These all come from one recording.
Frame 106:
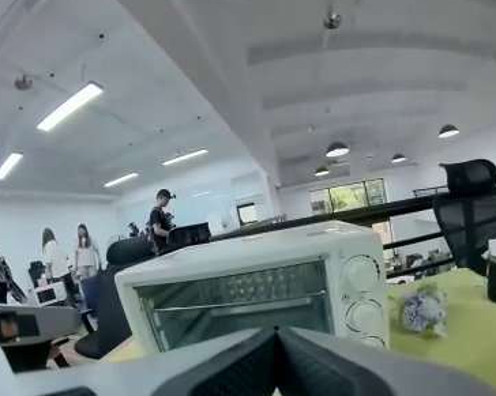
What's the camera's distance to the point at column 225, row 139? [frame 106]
5.42 m.
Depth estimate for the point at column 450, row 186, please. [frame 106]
0.69 m.
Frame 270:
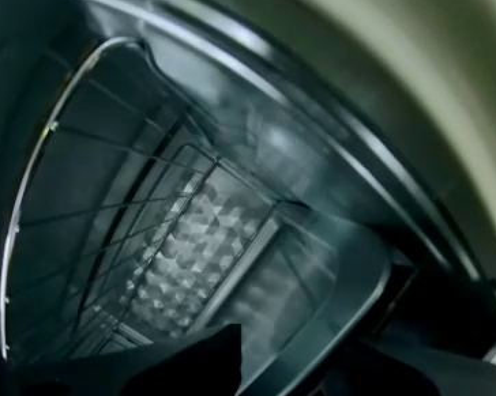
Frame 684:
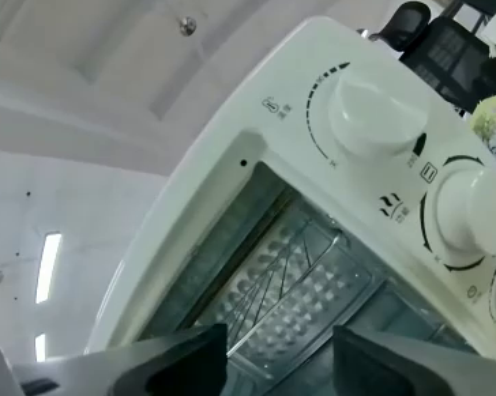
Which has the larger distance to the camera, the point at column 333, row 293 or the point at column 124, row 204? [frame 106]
The point at column 124, row 204.
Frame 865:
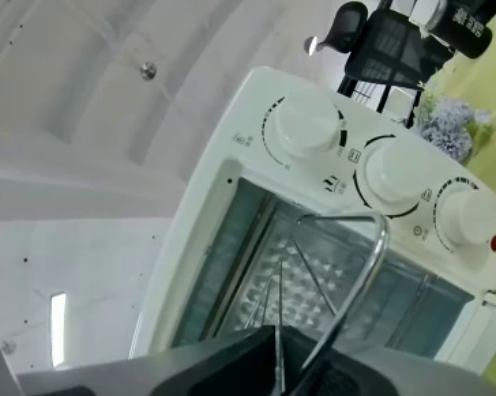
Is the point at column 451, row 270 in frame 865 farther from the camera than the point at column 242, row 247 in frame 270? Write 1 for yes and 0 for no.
0
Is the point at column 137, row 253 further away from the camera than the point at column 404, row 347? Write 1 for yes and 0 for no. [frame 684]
1
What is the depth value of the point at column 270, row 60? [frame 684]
0.09 m.
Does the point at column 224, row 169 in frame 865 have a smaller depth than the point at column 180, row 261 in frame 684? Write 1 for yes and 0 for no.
0
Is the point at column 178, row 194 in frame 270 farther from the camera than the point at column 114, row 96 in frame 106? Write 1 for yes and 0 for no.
0
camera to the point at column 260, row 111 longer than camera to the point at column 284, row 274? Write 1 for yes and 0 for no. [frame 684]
0
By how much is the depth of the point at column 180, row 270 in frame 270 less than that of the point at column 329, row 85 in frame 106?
3.53 m.
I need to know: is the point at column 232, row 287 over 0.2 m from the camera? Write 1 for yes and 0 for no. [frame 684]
1
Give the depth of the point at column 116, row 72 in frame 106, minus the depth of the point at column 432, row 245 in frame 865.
2.80 m.
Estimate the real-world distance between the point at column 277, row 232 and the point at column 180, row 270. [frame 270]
0.15 m.
